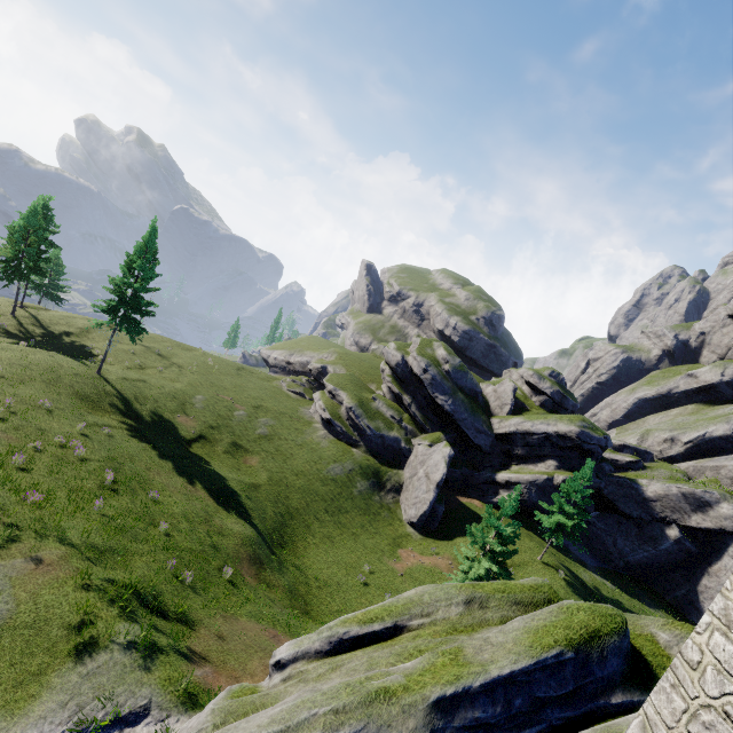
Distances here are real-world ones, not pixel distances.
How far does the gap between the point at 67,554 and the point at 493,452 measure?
4112 centimetres

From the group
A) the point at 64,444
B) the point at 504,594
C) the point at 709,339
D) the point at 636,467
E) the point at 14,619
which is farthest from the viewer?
the point at 709,339

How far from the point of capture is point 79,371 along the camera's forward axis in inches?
1291

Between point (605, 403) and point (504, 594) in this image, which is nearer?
point (504, 594)

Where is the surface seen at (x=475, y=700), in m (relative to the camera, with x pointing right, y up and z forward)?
(1.93, -5.90, 6.48)

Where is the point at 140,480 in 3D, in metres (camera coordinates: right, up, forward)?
(-15.17, -7.64, 24.58)

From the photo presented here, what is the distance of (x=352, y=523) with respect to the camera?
3509 cm

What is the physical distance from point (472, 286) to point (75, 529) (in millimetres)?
76702

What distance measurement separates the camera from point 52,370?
30.7m

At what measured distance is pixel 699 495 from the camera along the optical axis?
36.4 meters

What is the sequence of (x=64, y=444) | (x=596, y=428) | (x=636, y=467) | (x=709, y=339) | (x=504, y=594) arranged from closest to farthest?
(x=504, y=594), (x=64, y=444), (x=596, y=428), (x=636, y=467), (x=709, y=339)

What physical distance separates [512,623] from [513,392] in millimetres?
42851

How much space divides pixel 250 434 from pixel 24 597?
90.1 feet

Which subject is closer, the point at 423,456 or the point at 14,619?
the point at 14,619

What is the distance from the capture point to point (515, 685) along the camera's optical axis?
658cm

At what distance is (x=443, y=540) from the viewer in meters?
36.4

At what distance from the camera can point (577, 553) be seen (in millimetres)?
40250

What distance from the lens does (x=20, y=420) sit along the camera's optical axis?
23062 millimetres

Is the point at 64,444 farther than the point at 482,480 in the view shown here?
No

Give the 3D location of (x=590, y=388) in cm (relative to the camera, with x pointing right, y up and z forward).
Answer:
(4448, -444, 7281)

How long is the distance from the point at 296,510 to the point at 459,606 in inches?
1072

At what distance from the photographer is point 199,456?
104 feet

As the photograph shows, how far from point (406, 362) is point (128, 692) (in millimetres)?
41397
